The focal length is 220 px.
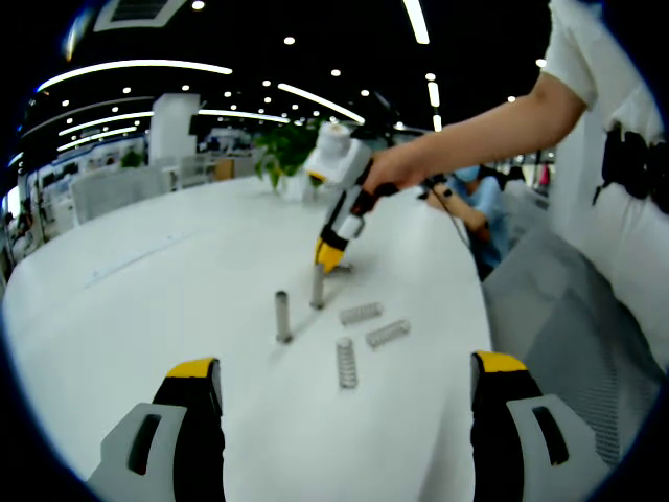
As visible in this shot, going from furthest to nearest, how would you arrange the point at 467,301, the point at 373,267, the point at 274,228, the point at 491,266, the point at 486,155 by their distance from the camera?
the point at 491,266
the point at 274,228
the point at 373,267
the point at 467,301
the point at 486,155

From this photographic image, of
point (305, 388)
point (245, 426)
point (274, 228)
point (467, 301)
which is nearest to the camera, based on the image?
point (245, 426)

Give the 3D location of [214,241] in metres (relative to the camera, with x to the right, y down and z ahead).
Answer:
(-0.252, -0.031, 0.389)

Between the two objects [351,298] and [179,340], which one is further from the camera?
[351,298]

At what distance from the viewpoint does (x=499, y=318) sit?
0.888 feet

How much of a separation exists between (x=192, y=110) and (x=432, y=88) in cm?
545.8

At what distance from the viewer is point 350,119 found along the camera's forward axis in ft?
17.42

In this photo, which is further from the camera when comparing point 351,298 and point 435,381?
point 351,298

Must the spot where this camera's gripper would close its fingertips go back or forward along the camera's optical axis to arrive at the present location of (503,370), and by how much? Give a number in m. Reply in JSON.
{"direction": "back", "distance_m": 0.050}

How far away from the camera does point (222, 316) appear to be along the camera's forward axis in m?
0.22

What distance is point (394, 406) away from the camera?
0.15 m

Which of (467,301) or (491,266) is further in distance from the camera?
(491,266)

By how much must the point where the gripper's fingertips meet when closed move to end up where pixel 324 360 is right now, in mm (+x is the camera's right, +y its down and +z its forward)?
(-20, 40, 79)

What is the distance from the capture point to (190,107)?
352.2cm

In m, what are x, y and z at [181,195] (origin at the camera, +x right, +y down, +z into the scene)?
(-0.680, -0.261, 0.737)

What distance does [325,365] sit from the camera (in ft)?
0.62

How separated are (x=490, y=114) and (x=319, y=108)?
629.0 centimetres

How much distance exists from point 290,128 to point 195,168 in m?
2.67

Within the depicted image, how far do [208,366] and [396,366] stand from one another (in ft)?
0.56

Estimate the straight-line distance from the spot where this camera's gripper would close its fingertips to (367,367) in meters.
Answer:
0.09

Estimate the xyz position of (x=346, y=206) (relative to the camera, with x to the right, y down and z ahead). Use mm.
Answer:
(6, -64, 280)

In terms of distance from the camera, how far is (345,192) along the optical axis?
12.22 inches

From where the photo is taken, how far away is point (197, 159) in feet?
7.79

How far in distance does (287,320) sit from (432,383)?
0.15 meters

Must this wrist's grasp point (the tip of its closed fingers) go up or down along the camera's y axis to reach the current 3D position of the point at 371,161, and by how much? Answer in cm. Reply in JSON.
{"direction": "up", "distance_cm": 18.1}

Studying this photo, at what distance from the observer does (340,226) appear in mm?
282

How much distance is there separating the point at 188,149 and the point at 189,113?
3.113 ft
